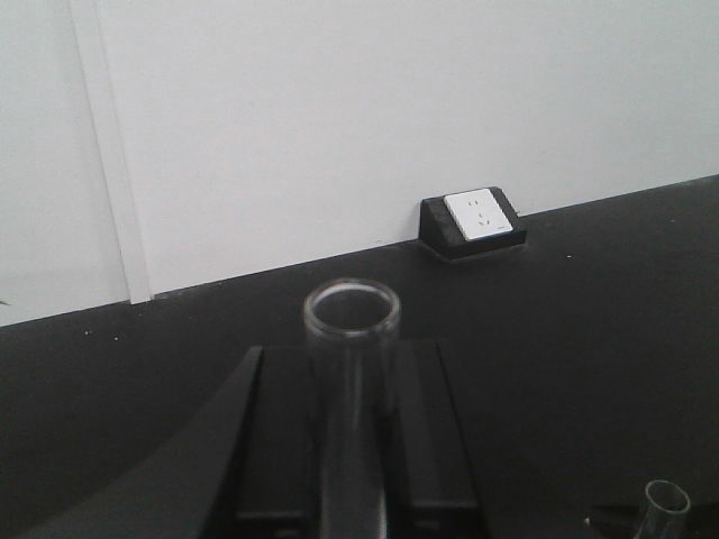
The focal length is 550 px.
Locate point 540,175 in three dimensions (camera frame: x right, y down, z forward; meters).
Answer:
(0.338, -0.123, 0.969)

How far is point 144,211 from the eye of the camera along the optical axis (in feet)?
2.321

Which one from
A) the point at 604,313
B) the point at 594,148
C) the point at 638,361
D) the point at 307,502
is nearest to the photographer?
the point at 307,502

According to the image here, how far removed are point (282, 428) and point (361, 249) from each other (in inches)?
30.69

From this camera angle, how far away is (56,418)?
21.49 inches

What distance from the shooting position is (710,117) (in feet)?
3.588

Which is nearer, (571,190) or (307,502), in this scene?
(307,502)

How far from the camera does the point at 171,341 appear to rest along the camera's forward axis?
25.88 inches

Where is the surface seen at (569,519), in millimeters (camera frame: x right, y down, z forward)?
(28, 35, 70)

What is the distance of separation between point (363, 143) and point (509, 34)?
0.275 metres

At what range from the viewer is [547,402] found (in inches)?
22.10

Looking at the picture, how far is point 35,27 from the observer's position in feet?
1.902

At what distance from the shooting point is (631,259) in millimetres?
836

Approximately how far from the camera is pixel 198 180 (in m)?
0.721

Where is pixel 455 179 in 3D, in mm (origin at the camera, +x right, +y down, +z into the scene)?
(175, -108, 896)

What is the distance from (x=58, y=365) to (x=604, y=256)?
754mm

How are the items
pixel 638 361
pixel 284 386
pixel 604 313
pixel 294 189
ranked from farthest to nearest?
pixel 294 189 > pixel 604 313 > pixel 638 361 > pixel 284 386

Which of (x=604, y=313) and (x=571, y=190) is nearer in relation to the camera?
(x=604, y=313)

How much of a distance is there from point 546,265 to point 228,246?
46.5 cm

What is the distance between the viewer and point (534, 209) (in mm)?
996

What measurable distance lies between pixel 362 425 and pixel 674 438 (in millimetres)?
538

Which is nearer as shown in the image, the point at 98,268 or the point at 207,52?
the point at 207,52

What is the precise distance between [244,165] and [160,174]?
10.7 centimetres
